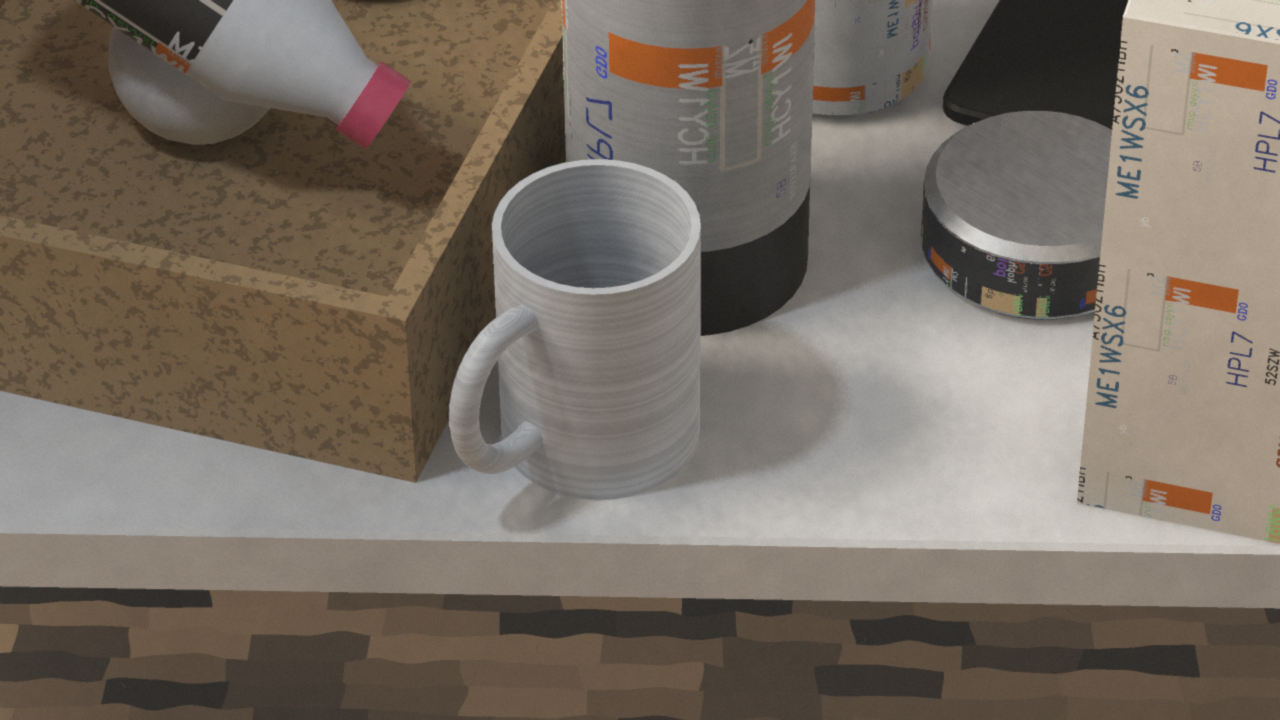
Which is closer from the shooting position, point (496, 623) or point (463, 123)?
point (463, 123)

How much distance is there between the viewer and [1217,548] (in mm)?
1296

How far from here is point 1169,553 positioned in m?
1.297

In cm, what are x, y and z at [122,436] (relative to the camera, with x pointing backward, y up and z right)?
(-134.1, -2.7, -18.1)

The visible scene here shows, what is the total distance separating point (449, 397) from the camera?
1340mm

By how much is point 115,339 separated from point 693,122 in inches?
8.39

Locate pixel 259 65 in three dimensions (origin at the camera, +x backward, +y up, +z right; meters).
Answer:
(-1.362, 0.105, -0.135)

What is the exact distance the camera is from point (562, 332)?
1.266 metres

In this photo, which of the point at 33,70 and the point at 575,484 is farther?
the point at 33,70

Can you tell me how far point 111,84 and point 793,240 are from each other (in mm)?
289

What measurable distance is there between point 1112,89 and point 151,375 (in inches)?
15.44

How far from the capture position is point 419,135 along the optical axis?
145.8cm

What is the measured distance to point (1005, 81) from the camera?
1.471 m

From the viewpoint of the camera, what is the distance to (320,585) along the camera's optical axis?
1.321 m

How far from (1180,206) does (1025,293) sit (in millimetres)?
162

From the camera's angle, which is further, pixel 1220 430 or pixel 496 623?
pixel 496 623

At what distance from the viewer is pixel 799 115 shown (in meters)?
1.338
